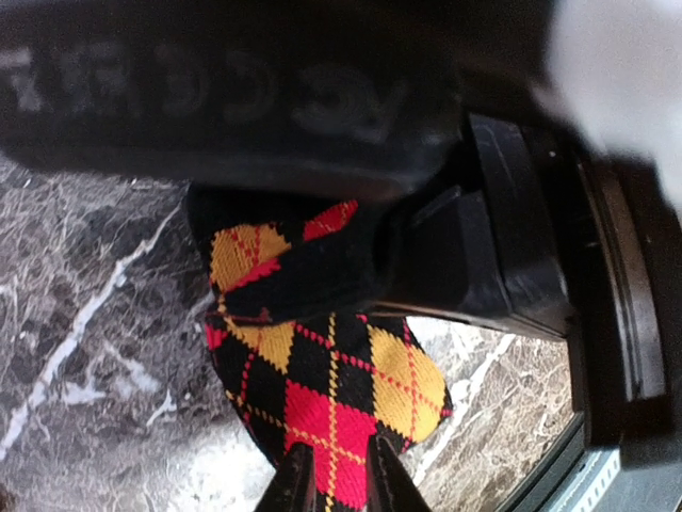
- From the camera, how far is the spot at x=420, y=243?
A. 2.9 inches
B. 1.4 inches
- A.
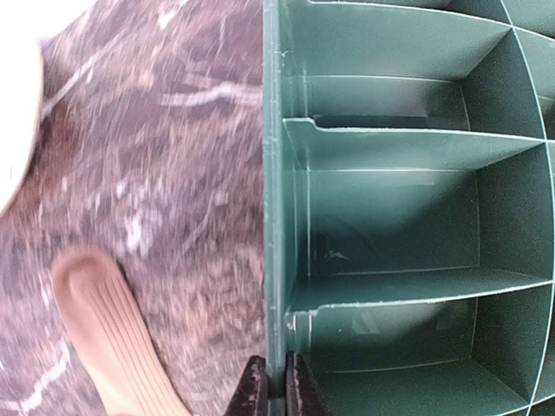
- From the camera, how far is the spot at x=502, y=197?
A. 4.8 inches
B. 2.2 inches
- A.
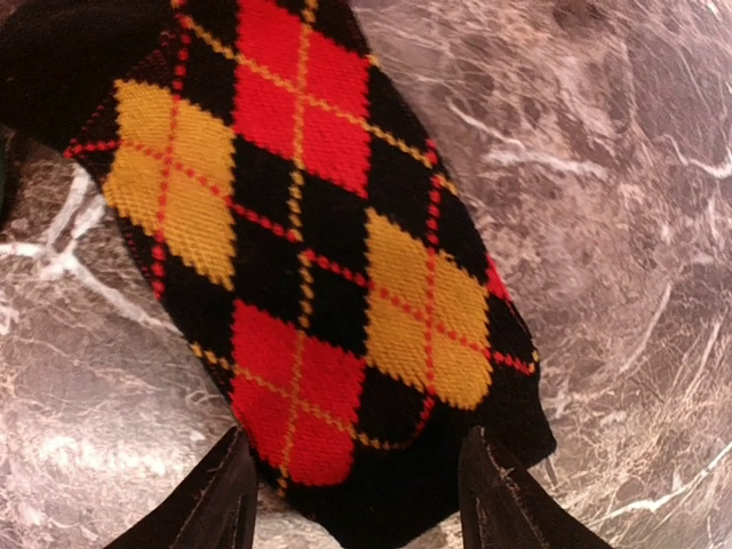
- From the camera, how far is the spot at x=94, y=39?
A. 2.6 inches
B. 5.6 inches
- A.
